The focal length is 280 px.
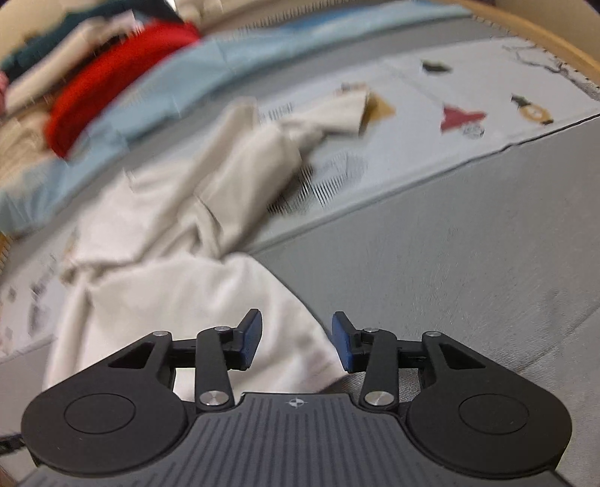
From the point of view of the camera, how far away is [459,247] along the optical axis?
0.710ft

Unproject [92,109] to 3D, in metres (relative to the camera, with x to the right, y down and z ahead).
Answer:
(-0.589, -0.407, 0.572)

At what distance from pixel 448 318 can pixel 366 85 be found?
38.3 centimetres

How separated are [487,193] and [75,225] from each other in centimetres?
77.0

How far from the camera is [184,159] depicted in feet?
1.486

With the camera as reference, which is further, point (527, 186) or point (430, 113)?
point (430, 113)

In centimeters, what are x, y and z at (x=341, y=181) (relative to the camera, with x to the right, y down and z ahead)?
(4.8, -7.6, 30.0)

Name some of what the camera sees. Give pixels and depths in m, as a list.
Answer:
- light blue sheet (186, 78): 0.556 m

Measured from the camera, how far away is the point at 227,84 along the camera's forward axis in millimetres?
558

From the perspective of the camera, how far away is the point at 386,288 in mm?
222

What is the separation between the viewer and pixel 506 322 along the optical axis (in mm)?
170

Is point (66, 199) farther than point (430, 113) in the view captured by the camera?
Yes

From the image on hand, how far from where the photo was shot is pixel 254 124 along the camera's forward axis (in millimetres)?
326

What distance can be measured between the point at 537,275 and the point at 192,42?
34.50 inches

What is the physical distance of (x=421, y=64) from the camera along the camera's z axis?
0.391 metres

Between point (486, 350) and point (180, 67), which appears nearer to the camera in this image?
point (486, 350)

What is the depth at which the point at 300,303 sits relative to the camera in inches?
8.84

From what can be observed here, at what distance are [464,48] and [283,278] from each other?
0.593 m
